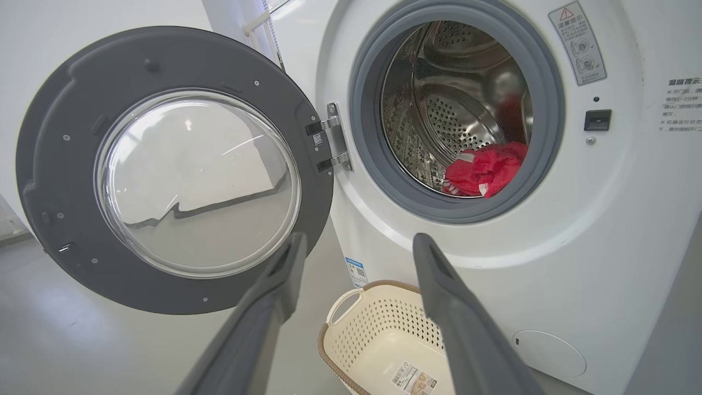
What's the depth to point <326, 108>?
Roughly 51.1 centimeters.
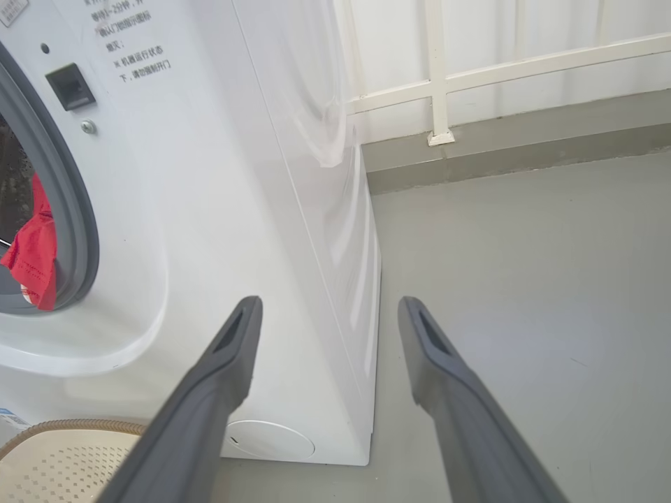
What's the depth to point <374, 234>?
Roughly 64.3 centimeters.
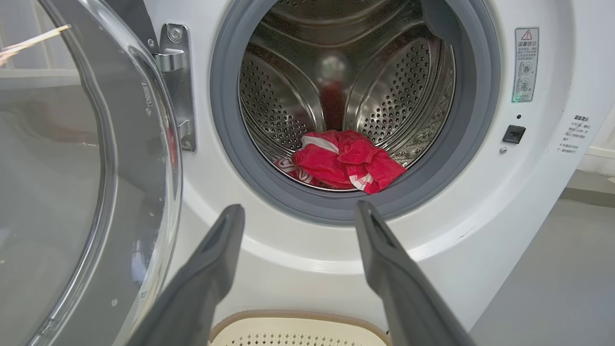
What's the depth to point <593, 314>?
Roughly 66.1 centimeters.
